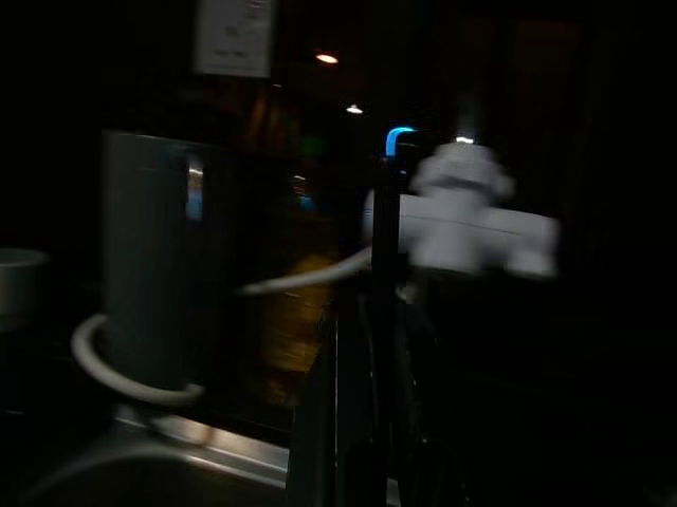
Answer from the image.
The range from the camera to the spot at pixel <186, 205> is 35 centimetres.
The spot at pixel <131, 174> lies at roughly 34 centimetres from the camera.
The camera is separated from the spot at pixel <187, 429> by 37 centimetres.
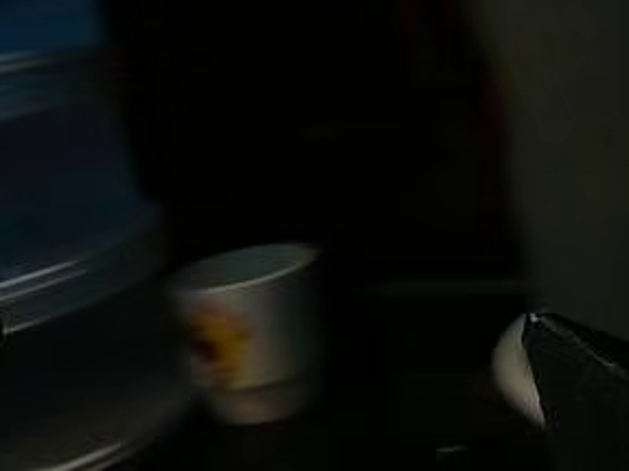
The range from the camera to the spot at pixel <566, 412> is 10 centimetres.
The spot at pixel <502, 60> lies at roughly 34 centimetres from the camera.
The camera is separated from the spot at pixel <20, 86> by 43 centimetres.
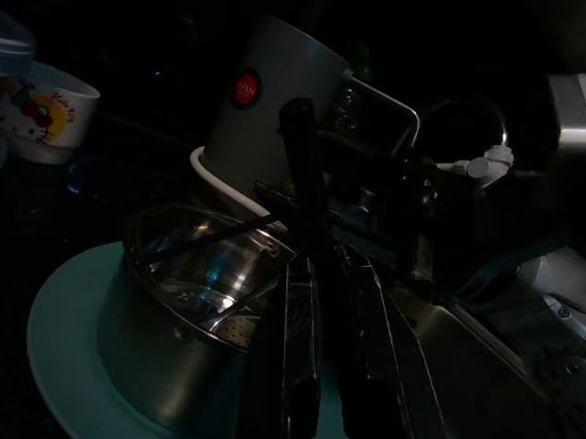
The range from the camera to the spot at pixel <35, 378> is 17 centimetres.
The spot at pixel <313, 366> lies at roughly 7 centimetres from the camera.
The camera is separated from the spot at pixel <79, 375> by 19 centimetres.
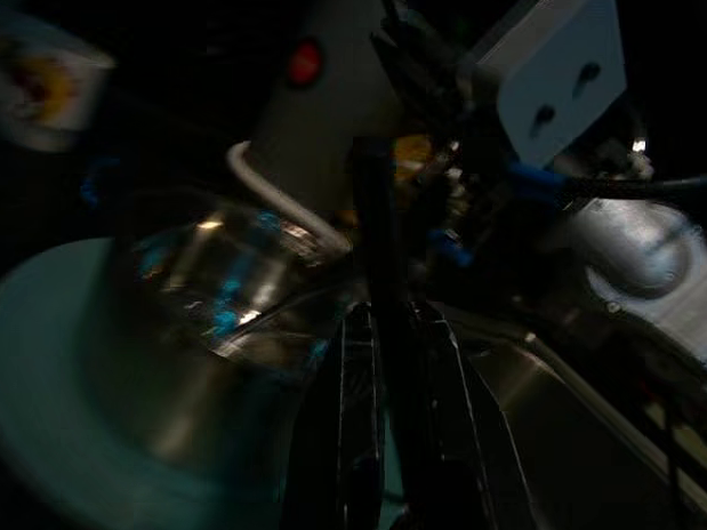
The range from the camera to the spot at pixel <338, 508> is 6 centimetres.
The spot at pixel <48, 404> lies at roughly 17 centimetres from the camera.
The camera is separated from the spot at pixel <23, 33> by 33 centimetres.
